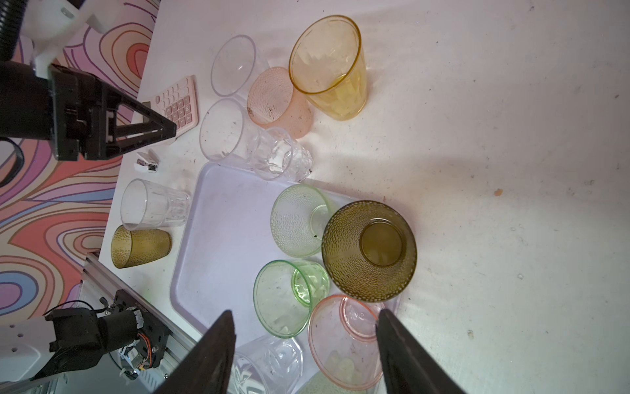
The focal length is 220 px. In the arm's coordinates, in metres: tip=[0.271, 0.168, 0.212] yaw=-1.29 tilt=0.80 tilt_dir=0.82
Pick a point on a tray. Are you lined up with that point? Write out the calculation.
Tray: at (228, 245)
Where the gripper would land, going straight down: (366, 277)
Offset right in the image ~ -0.241 m
Offset up in the image ~ 0.029 m
Image right, in the arm's axes = (cos(yaw), sin(yaw)) = (cos(-1.29), sin(-1.29)) = (0.277, -0.961)
Image up, in the arm's axes = (-sin(yaw), cos(yaw)) = (0.961, 0.277)
Move = offset right * image right + offset up * image up = -0.241 * (0.277, -0.961) + 0.029 * (0.961, 0.277) = (-0.039, 0.240) m
Target = tip + move = (0.271, 0.168) + (-0.039, 0.240) = (0.232, 0.408) m
Length of the move = sqrt((-0.039)**2 + 0.240**2) = 0.243 m
Lined up (within 0.02 m)? 0.243 >= 0.02, so no
